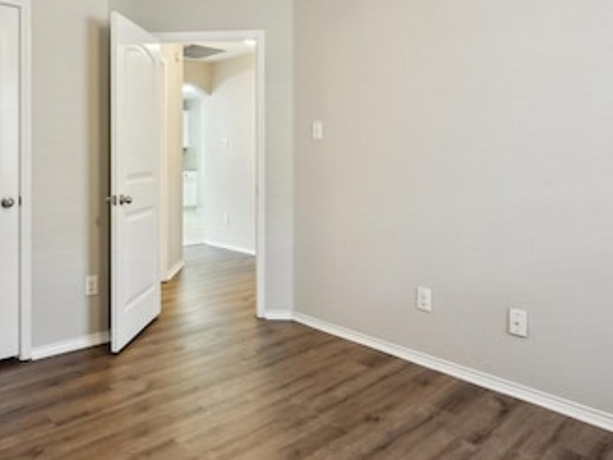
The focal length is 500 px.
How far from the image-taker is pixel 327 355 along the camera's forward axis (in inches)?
120

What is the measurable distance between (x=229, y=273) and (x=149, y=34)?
254 cm

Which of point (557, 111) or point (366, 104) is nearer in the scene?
point (557, 111)

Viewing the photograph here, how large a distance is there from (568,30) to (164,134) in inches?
127

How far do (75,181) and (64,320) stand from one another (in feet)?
2.71

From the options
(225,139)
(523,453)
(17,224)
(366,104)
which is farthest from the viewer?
(225,139)

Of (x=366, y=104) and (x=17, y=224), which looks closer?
(x=17, y=224)

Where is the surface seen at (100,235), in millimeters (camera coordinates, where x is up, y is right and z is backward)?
(-29, -1293, -2998)

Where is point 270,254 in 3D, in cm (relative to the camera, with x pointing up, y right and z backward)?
(-16, -28, -360)

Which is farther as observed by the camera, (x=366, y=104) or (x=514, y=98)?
(x=366, y=104)

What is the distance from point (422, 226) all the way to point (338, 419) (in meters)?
1.15

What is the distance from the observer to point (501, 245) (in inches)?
105

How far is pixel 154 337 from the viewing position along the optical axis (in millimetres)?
3190

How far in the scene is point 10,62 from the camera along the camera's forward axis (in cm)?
247

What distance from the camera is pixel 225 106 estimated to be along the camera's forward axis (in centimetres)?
618

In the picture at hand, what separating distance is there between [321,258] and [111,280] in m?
1.37

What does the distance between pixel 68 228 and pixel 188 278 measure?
1.94m

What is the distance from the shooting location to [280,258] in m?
3.61

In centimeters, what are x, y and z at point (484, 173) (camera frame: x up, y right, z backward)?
(30, 88, -267)

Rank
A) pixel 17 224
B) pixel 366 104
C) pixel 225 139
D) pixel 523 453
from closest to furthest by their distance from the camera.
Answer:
pixel 523 453 < pixel 17 224 < pixel 366 104 < pixel 225 139

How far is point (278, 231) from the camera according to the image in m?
3.58

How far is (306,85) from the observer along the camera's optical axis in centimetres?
337

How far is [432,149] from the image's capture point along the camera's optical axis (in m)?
2.84
